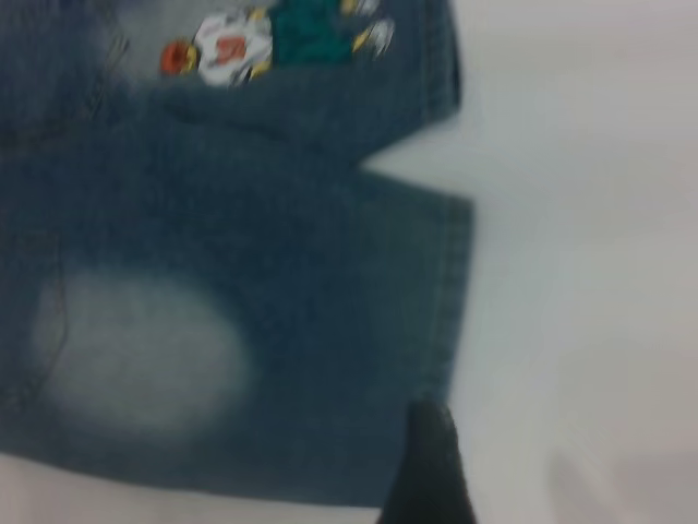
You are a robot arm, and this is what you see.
Find the distance between the spot at pixel column 599, row 349 and the camera. [cm] Leave out the unit. Answer: 35.1
Find the distance between the spot at pixel column 362, row 163 and the camera. [cm] Leave out the unit. Answer: 41.8
Find the distance between the spot at pixel column 496, row 407 and the camera. [cm] Leave out the unit. Answer: 35.6
Find the distance between the spot at pixel column 48, row 374 and the camera. [cm] Leave out the unit. Answer: 42.8
